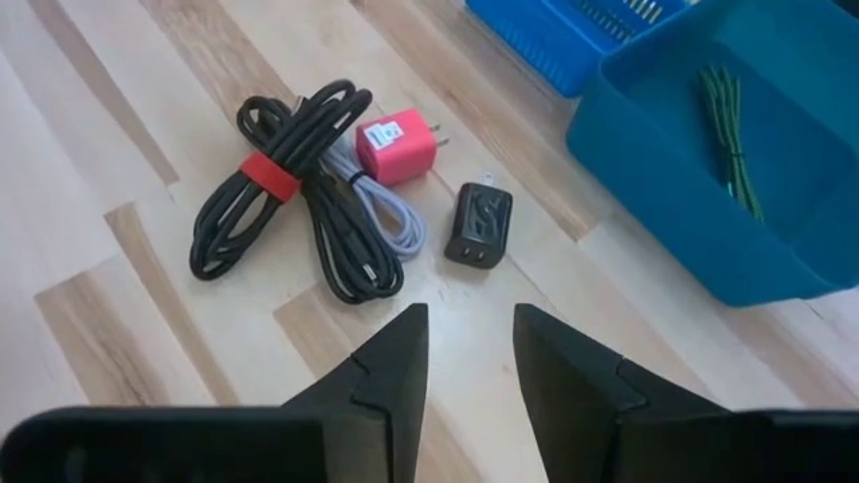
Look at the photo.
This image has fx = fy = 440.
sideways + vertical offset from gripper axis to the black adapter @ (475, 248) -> right by 1.4 cm / down by 3.2 cm
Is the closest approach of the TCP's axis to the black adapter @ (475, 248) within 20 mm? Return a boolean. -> false
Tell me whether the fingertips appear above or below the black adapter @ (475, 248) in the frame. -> below
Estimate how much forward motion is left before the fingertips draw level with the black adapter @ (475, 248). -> around 13.1 cm
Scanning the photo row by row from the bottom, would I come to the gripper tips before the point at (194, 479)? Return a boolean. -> false
